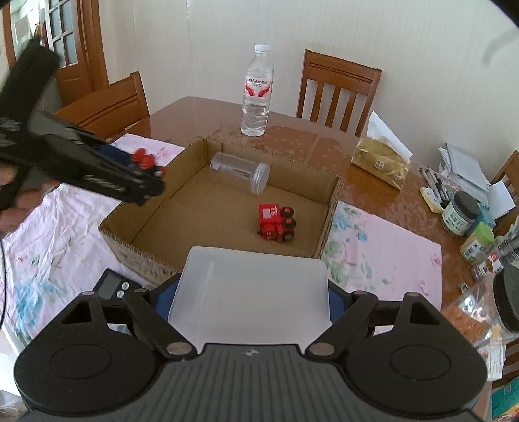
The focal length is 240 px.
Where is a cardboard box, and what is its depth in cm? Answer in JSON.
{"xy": [204, 207], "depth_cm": 37.1}
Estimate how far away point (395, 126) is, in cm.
102.6
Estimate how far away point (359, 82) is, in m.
0.919
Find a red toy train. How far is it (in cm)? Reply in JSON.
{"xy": [276, 221], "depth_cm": 31.9}
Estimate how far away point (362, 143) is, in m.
0.466
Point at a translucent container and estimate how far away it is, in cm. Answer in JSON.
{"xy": [244, 169], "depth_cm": 37.3}
